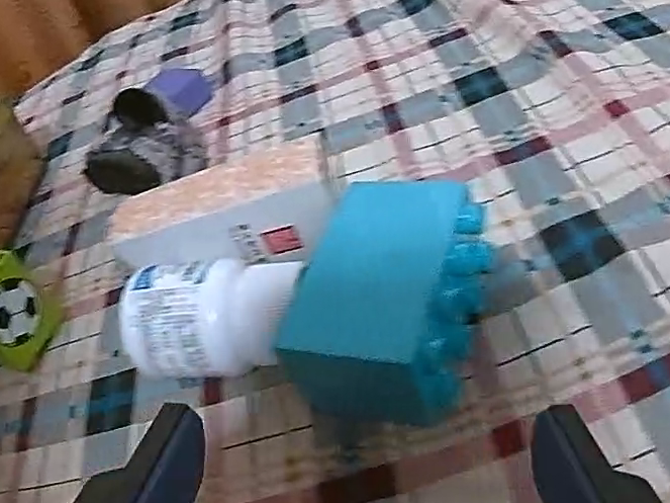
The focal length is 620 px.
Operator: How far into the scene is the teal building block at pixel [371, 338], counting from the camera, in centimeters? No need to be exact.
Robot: 15 centimeters
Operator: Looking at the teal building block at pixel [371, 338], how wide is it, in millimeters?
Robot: 46 millimeters
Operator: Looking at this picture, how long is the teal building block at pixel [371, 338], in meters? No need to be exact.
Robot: 0.07 meters
